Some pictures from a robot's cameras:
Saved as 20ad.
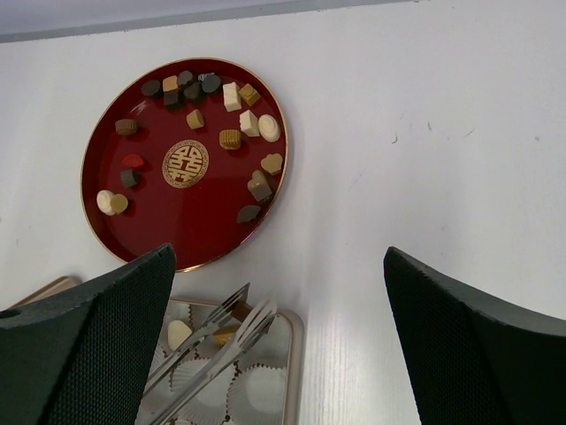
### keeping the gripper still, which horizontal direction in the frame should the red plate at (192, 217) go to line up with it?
Right

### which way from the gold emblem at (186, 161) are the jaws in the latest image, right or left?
Right

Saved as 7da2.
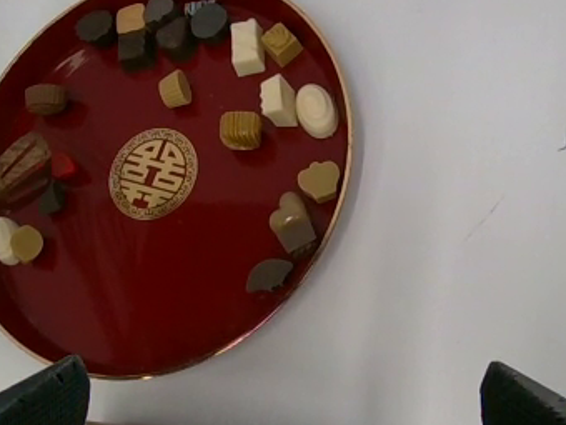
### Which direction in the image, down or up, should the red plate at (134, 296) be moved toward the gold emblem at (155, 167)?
Up

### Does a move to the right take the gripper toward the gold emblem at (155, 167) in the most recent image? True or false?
False

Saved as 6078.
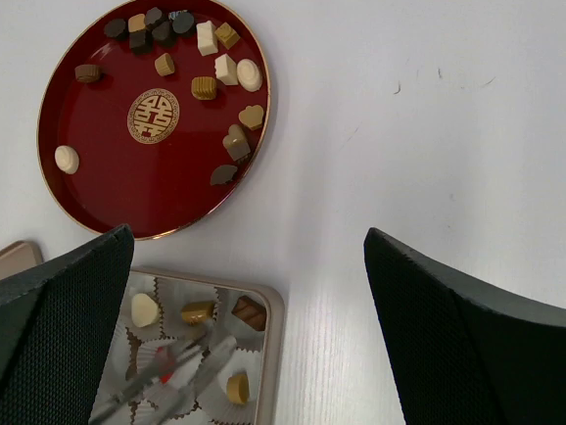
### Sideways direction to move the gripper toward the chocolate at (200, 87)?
Left

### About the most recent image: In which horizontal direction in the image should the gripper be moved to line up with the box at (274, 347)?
Right

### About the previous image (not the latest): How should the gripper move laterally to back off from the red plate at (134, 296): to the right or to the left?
Right

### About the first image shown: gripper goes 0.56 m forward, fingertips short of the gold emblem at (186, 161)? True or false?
False

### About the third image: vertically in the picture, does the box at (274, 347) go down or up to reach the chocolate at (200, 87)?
Up

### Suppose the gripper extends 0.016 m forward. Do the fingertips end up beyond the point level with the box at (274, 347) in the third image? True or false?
False

